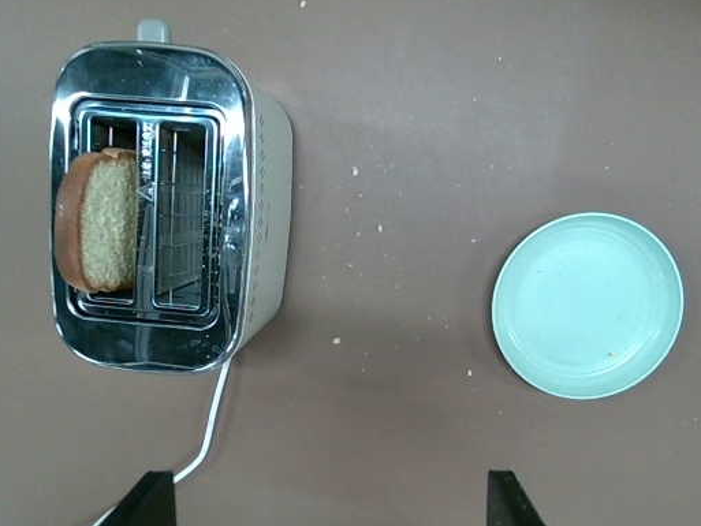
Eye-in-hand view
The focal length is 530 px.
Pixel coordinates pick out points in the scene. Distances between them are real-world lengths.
Straight-line distance, the spot at x=227, y=17 to the spot at x=592, y=38: 15 inches.
distance from the spot at x=454, y=338 to the spot at x=474, y=448 is roughly 5 inches
Judging by eye, the spot at x=310, y=125 is 22 inches from the camera.
Of the spot at x=2, y=403 and the spot at x=592, y=38, the camera is closer to the spot at x=592, y=38.
Measured from the camera, the spot at x=474, y=448 is 23 inches away.
The spot at x=454, y=338 sits 23 inches from the camera.
The camera is separated from the spot at x=110, y=450 by 24 inches.
